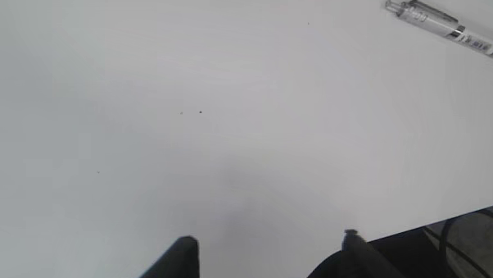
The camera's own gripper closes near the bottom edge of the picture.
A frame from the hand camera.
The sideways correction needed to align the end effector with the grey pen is eleven centimetres to the right.
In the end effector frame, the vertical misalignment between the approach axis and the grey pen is six centimetres up.
